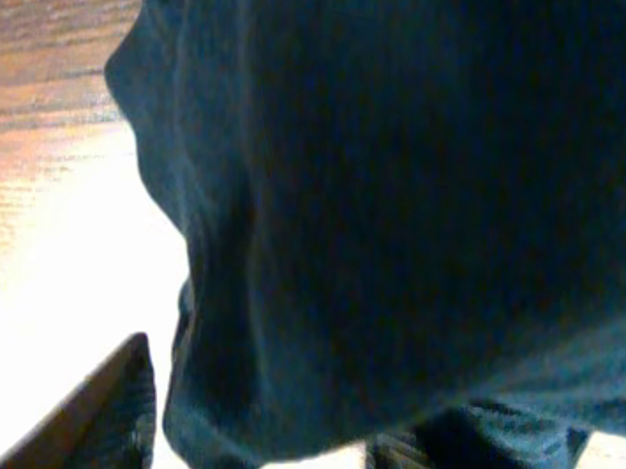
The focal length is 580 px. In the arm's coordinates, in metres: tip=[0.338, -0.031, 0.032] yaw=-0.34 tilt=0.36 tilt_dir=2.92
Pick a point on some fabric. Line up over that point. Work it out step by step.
Fabric: at (466, 66)
Spot straight below the gripper: (257, 360)
Gap right in the picture ≈ 0.024 m
Gap up in the picture ≈ 0.050 m
Picture right, in the arm's axes = (cos(yaw), sin(yaw)) = (cos(-0.34), sin(-0.34)) = (0.943, -0.333)
Picture up, in the arm's axes = (-sin(yaw), cos(yaw)) = (0.333, 0.943)
Move = gap right × picture right + gap up × picture up = 0.024 × (0.943, -0.333) + 0.050 × (0.333, 0.943) = (0.039, 0.039) m
New position = tip + move = (0.338, -0.031) + (0.039, 0.039) = (0.377, 0.008) m
Length of the move = √(0.039² + 0.039²) = 0.055 m
Lined up to begin with (within 0.02 m)? 0.055 ≥ 0.02, so no
